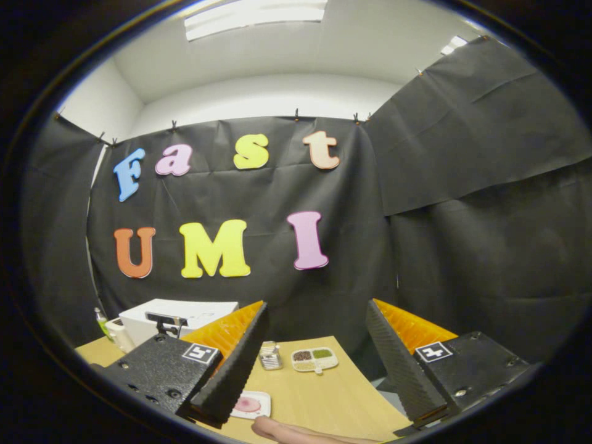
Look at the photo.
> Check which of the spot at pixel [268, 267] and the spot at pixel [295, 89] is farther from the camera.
the spot at pixel [295, 89]
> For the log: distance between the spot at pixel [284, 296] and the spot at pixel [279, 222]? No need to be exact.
roughly 41 centimeters
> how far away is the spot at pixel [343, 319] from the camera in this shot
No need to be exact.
roughly 87 centimeters
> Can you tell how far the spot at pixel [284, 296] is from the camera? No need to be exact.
roughly 88 centimeters
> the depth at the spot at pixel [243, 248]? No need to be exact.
roughly 93 centimeters
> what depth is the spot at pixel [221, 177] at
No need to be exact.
roughly 97 centimeters
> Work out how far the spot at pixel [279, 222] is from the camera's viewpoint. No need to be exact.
roughly 97 centimeters
